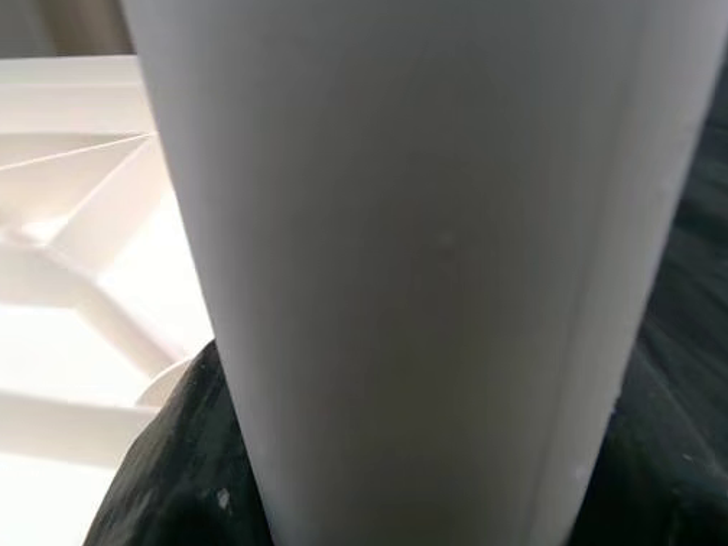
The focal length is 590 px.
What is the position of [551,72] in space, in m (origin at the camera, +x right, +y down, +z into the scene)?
(0.014, -0.015, 0.043)

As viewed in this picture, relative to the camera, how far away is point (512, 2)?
40 millimetres

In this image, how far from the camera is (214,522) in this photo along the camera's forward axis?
57mm

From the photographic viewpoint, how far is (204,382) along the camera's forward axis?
67 millimetres

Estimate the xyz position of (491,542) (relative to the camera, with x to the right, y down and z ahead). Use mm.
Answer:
(12, 26, 57)

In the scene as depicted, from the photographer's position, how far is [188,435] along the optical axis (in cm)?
6.1

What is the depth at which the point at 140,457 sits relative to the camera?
0.063 meters

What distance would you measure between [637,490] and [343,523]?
0.028 metres

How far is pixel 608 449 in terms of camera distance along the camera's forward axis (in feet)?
0.194

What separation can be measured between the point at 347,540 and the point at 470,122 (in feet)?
0.138

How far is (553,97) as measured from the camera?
4.4 cm

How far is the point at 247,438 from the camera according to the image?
61 mm

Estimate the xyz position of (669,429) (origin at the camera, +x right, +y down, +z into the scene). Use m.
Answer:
(0.030, 0.015, 0.059)

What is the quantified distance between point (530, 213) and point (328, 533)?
3.7cm

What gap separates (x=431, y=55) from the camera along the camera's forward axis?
42 millimetres
